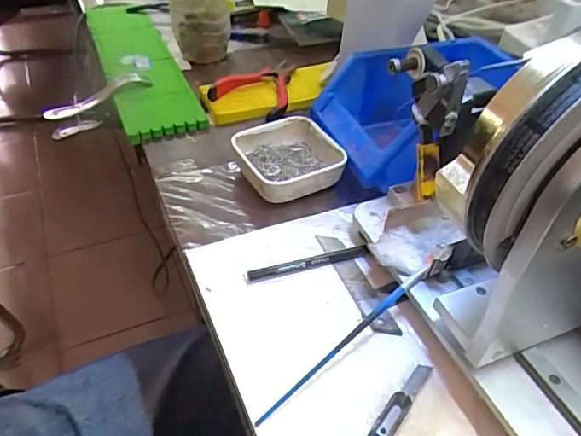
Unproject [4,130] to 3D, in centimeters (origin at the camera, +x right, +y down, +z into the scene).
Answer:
(-121.6, -37.0, 204.8)

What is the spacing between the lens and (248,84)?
535mm

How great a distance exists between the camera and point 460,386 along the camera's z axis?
0.291m

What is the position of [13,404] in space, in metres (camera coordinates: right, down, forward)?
(-0.233, 0.157, 0.401)

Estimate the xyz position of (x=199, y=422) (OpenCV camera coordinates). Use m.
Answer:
(-0.078, 0.176, 0.412)

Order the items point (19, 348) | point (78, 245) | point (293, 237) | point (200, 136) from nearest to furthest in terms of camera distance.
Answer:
point (293, 237)
point (200, 136)
point (19, 348)
point (78, 245)

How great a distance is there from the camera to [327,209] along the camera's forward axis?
41.0cm

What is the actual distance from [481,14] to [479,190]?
56.2cm

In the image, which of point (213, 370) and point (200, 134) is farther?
point (200, 134)

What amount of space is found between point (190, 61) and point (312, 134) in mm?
274

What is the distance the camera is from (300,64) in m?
0.578

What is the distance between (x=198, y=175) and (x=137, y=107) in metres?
0.128

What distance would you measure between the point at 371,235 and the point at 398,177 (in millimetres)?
64

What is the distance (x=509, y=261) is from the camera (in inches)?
8.49

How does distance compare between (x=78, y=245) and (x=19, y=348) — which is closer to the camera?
(x=19, y=348)

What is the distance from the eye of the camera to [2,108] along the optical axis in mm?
2470

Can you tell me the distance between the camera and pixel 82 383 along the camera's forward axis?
0.418 m

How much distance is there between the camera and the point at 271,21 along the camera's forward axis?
0.687 metres

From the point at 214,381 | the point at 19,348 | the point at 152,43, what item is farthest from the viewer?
the point at 19,348

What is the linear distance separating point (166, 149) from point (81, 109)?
136 mm

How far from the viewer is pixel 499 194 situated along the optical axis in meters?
0.189

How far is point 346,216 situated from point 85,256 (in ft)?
4.043
